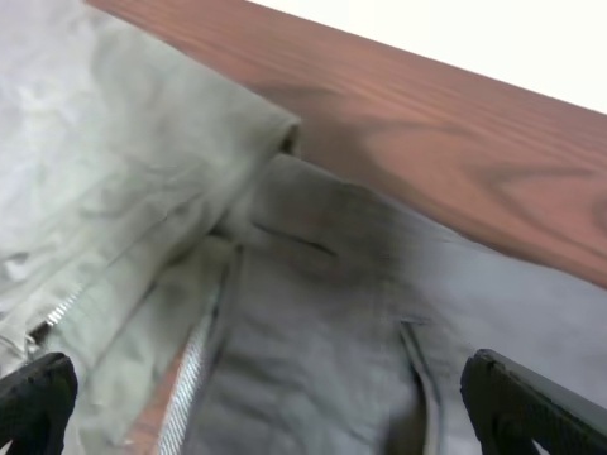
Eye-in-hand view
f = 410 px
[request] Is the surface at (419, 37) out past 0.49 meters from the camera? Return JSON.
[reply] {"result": false}
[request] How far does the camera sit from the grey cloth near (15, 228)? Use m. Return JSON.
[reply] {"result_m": 0.200}
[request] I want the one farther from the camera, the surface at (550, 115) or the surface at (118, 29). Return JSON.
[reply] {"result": "surface at (550, 115)"}
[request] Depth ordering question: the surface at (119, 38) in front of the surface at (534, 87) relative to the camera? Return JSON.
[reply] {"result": true}
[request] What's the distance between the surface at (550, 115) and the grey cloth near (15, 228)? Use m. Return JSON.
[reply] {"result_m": 0.404}
